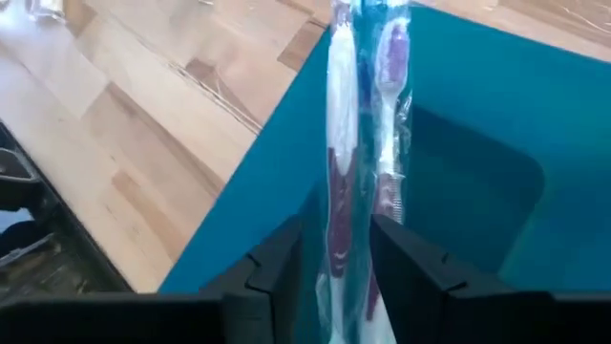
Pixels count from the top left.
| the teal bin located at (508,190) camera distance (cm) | 15 |
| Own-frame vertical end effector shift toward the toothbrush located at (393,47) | up |
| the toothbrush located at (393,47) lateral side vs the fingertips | right |
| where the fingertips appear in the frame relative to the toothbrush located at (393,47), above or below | below |
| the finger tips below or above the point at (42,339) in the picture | above |
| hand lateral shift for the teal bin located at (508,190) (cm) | 9 to the right |
